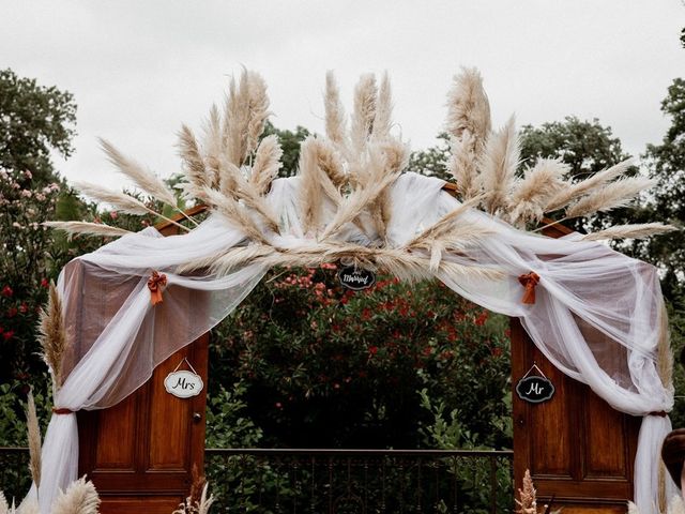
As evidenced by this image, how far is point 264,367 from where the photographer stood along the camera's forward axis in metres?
8.59

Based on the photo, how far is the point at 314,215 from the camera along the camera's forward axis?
5230mm

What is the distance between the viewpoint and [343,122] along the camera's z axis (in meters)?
5.45

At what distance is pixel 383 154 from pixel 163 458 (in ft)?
8.18

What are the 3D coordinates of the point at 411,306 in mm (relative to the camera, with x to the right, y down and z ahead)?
(768, 554, 8609)

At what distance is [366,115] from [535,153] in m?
10.2

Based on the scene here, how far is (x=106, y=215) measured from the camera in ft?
29.2

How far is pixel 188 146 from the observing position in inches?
211

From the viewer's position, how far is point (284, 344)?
8.49m

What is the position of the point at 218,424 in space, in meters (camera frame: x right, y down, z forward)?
(-1.25, 1.69, 7.80)

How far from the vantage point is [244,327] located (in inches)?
339

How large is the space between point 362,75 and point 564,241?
1814mm

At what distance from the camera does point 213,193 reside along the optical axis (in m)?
5.23

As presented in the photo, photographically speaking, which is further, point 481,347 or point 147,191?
point 481,347

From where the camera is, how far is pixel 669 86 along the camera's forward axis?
42.5 feet

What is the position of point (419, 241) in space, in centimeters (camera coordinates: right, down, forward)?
(51, -10, 518)

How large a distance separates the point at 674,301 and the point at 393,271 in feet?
18.0

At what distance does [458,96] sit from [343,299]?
390 centimetres

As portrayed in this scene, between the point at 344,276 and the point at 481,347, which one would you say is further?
the point at 481,347

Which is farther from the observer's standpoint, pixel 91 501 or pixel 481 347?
pixel 481 347

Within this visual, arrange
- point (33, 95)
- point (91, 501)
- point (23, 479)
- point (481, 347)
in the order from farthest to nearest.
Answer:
point (33, 95)
point (481, 347)
point (23, 479)
point (91, 501)

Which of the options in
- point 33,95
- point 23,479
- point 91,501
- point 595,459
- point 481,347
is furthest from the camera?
point 33,95

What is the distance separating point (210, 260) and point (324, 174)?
97cm
